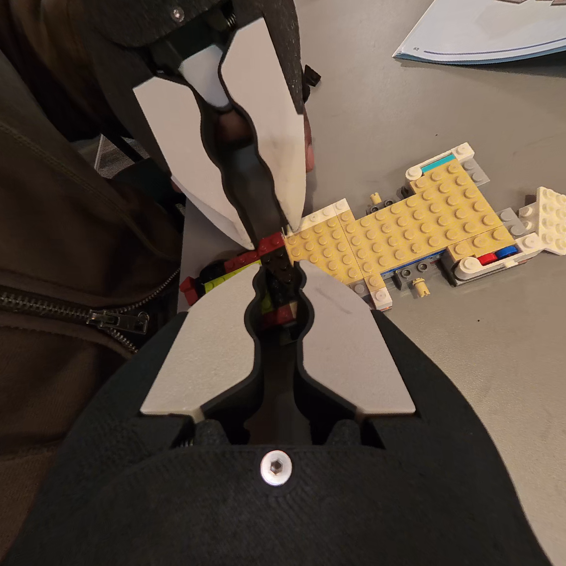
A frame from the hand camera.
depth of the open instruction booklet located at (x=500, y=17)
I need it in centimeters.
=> 17.2 centimeters.
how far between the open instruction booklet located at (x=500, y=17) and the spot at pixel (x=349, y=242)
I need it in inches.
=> 7.3 inches.
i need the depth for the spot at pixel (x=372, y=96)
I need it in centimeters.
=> 19.5 centimeters.
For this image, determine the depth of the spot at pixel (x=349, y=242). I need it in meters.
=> 0.142 meters.
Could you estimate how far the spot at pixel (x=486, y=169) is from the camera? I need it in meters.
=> 0.152 meters.
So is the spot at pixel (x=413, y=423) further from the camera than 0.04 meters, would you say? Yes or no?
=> Yes.
